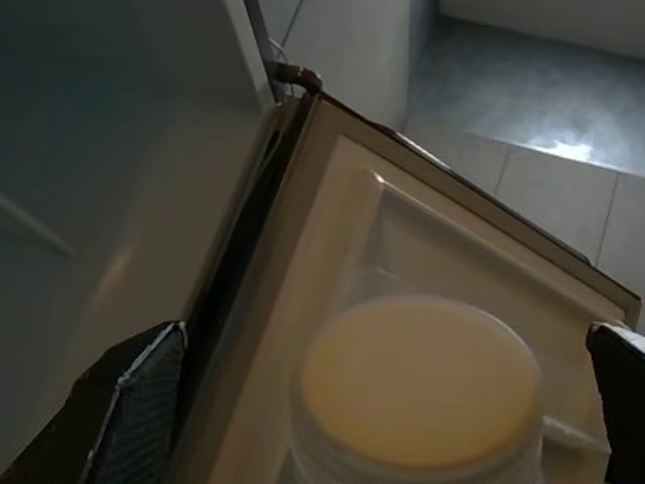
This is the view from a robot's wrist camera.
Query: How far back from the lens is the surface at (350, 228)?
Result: approximately 58.4 cm
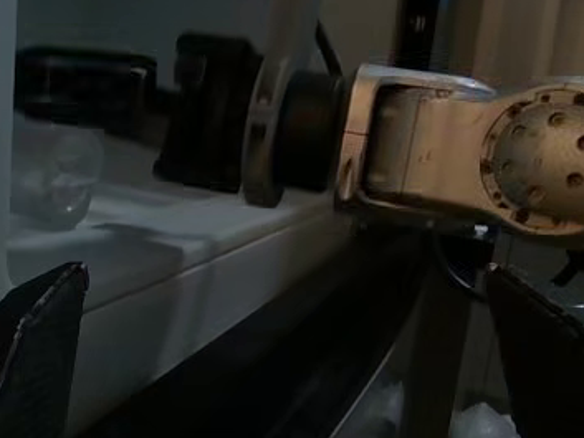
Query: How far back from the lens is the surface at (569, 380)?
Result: approximately 8.3 cm
